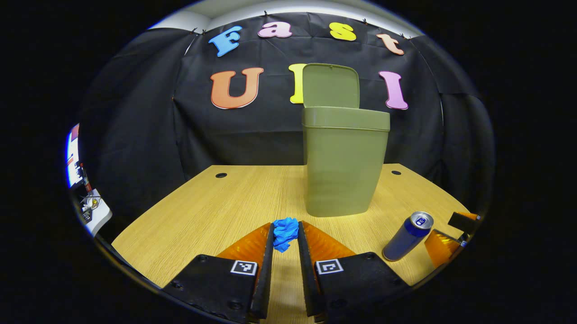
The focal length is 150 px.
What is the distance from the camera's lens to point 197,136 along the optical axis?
0.64 m

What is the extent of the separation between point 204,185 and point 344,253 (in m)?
0.57

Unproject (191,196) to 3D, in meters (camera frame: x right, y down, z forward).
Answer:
(-0.339, 0.121, 0.411)

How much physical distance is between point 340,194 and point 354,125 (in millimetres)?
168

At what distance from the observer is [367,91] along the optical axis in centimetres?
57.6

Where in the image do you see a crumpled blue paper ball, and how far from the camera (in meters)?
(285, 232), 0.126 meters

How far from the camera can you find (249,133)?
26.11 inches

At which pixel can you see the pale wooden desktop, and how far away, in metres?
(212,211), 0.348 metres

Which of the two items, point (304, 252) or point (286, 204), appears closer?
point (304, 252)

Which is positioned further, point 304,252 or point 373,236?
point 373,236

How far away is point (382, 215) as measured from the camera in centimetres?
30.3

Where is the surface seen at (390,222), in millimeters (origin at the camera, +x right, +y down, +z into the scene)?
(256, 160, 272)

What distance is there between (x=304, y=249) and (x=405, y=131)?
0.89m

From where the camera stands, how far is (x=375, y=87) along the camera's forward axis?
1.837ft

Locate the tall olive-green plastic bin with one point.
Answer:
(345, 164)

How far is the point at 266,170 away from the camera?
64.9 cm

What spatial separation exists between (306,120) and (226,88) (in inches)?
23.28

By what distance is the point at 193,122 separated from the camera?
1.988ft

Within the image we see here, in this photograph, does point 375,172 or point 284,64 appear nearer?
point 375,172

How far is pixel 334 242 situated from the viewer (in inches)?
3.76
